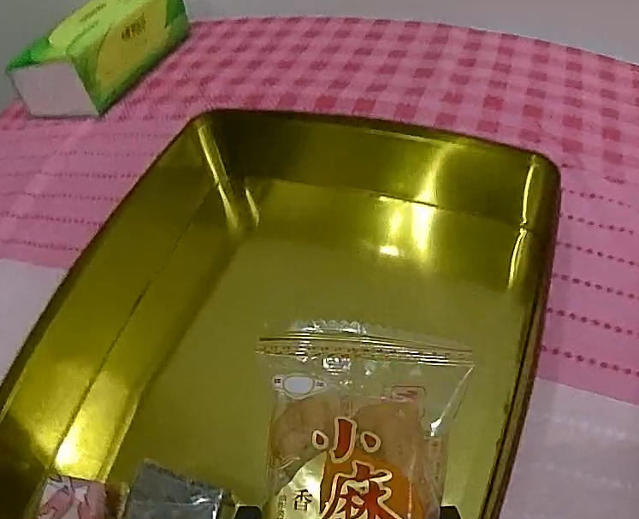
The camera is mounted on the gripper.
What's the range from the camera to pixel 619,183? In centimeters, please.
approximately 25.7 cm

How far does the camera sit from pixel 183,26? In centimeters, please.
approximately 43.4 cm

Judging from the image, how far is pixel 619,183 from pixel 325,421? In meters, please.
approximately 0.231 m

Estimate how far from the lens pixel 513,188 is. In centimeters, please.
approximately 21.9 cm

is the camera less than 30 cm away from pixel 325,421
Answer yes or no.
yes

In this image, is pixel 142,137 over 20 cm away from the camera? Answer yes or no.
yes

